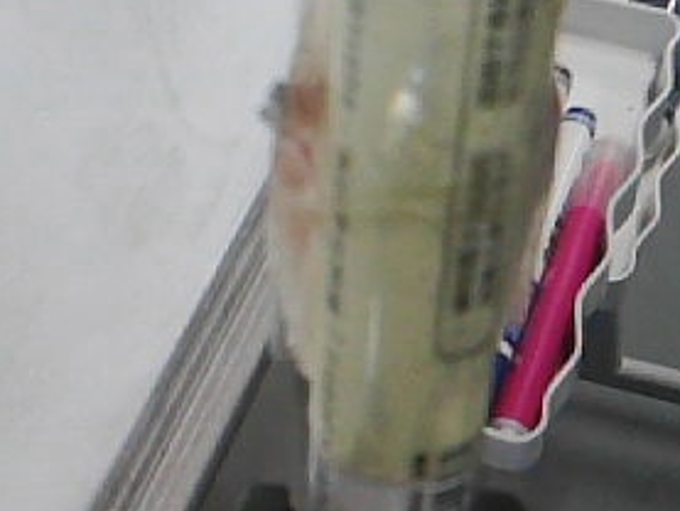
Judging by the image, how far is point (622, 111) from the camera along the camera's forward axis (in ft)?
1.595

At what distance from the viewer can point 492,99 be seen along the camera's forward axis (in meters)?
0.085

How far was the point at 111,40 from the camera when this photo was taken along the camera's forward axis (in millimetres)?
260

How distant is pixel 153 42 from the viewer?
0.266 m

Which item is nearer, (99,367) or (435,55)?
(435,55)

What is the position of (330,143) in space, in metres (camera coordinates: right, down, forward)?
(-0.001, -0.008, 0.090)

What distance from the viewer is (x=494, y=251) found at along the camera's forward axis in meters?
0.092

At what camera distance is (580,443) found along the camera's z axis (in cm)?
116.6

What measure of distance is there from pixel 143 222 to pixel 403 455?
0.166m

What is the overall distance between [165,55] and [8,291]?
6.4cm

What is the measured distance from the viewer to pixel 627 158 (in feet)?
1.534

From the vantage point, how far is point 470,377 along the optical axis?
0.321ft

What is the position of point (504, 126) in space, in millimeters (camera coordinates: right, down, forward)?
(12, -9, 86)

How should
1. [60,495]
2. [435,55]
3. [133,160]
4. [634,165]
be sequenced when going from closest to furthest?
[435,55]
[60,495]
[133,160]
[634,165]

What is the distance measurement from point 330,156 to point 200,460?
0.169 metres

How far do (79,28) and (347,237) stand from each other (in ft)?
0.589

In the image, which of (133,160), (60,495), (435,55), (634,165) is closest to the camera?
(435,55)

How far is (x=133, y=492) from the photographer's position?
0.243 meters

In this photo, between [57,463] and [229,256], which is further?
[229,256]

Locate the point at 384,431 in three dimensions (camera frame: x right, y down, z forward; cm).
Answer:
(0.4, 1.4, 9.9)

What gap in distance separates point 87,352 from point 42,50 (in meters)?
0.062

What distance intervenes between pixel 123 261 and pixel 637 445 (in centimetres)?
97.6

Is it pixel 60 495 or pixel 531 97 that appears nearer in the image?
pixel 531 97
